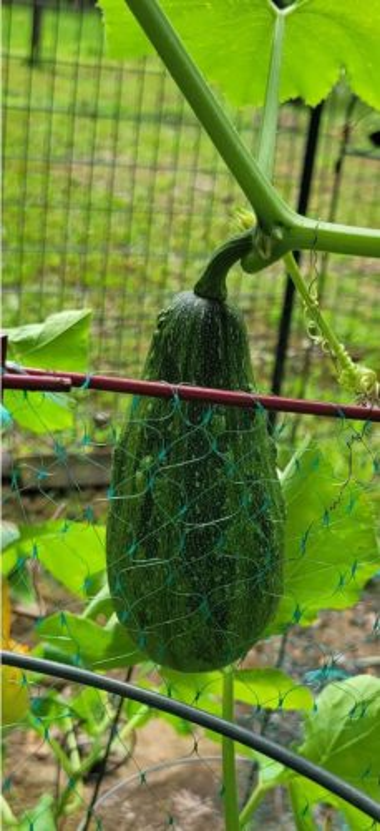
Please tell me how long the green gourd is. Give it in metres.
0.26 metres

width of the green gourd in metres?
0.10 metres

How far off is the curved stem neck from whoever took this picture in metres?
1.15 metres

So which is further, the green gourd or the green leaf at pixel 88,642?
the green leaf

Tell me the distance from the viewpoint to the gourd stem at pixel 271,102. Give it in metres.
1.24 metres

